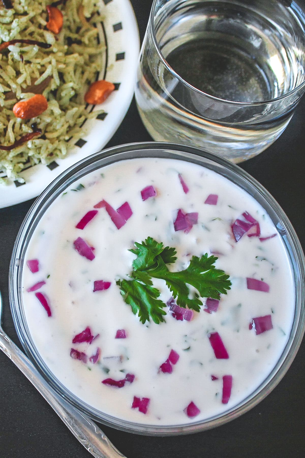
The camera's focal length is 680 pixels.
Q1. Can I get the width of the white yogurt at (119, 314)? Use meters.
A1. I'd estimate 0.123 m.

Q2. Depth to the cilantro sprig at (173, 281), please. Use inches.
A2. Approximately 11.8 in.

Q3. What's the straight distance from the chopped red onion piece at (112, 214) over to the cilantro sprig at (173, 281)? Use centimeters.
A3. ~4.2 cm

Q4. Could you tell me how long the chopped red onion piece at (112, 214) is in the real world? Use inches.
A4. About 0.6 in, I think.

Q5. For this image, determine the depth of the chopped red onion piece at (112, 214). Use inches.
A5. The camera is 12.2 in from the chopped red onion piece at (112, 214).

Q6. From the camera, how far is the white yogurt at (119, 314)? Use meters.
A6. The camera is 0.302 m from the white yogurt at (119, 314).

